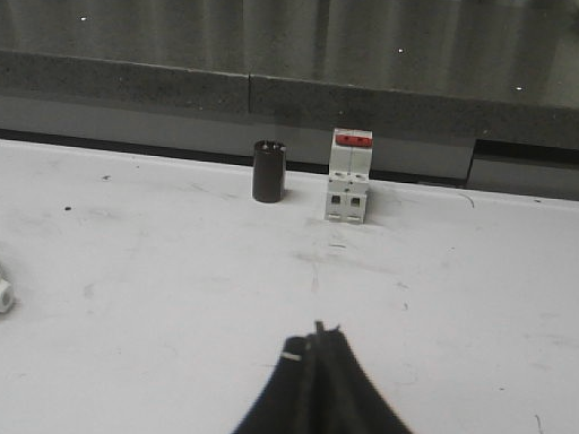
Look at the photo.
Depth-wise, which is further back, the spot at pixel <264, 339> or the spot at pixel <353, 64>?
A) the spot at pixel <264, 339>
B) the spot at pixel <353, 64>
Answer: B
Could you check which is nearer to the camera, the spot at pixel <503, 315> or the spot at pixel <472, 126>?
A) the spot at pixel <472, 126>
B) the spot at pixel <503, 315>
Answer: B
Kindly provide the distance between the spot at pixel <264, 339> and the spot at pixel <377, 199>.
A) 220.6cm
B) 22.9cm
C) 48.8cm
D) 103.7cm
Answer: B
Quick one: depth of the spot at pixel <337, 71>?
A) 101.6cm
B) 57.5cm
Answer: B
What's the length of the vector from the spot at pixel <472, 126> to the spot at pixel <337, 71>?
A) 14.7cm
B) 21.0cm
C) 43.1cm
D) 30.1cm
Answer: A
